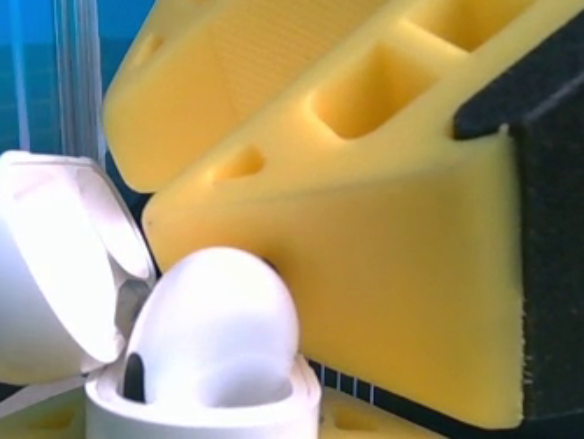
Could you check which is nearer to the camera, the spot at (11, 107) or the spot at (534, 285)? the spot at (534, 285)
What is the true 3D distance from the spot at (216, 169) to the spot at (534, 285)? ~1.2 inches
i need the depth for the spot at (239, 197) ~2.5 inches
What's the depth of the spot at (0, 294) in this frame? ~2.7 inches
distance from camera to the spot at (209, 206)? ~2.6 inches
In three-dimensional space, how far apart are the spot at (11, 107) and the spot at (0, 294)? ~28.3 inches
